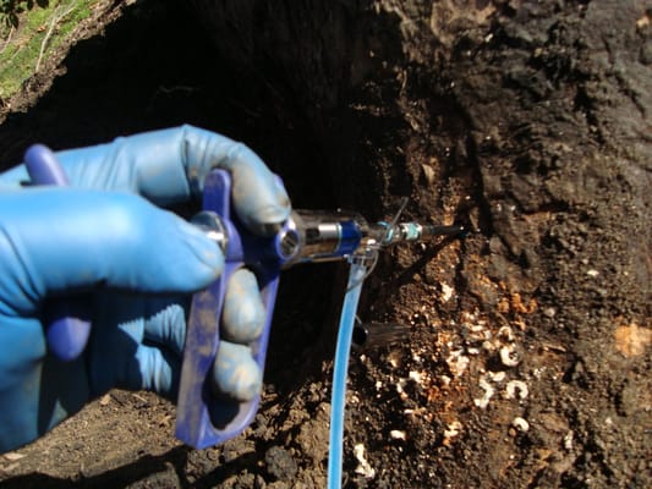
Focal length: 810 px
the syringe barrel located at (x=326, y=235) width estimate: 16 mm
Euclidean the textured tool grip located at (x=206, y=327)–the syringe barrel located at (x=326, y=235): 49 mm
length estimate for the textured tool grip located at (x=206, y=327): 83 mm
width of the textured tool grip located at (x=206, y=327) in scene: 24 mm
